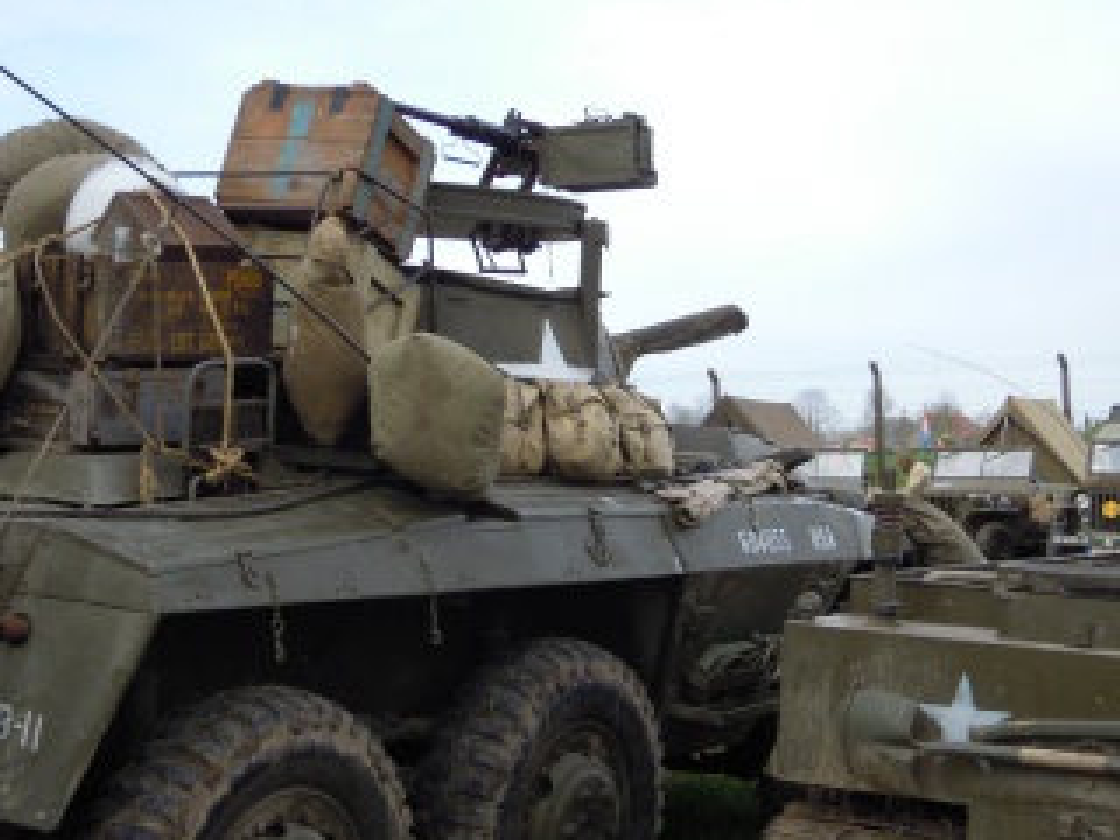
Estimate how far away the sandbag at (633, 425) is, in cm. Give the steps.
Edges: (626, 386), (655, 479)
Actual size ≈ 34.7 cm
Apparent size = √((655 − 626)² + (479 − 386)²) = 97 px
Focal length ≈ 1920 px
Distance = focal length × actual size ÷ apparent size = 1920 × 34.7 ÷ 97 = 686.8 cm
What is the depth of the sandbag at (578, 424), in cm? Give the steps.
Edges: (583, 382), (583, 480)
Actual size ≈ 33.2 cm
Apparent size = 480 − 382 = 98 px
Distance = focal length × actual size ÷ apparent size = 1920 × 33.2 ÷ 98 = 650.4 cm
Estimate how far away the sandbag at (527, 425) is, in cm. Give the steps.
Edges: (528, 376), (523, 477)
Actual size ≈ 33.4 cm
Apparent size = √((528 − 523)² + (477 − 376)²) = 101 px
Distance = focal length × actual size ÷ apparent size = 1920 × 33.4 ÷ 101 = 634.9 cm
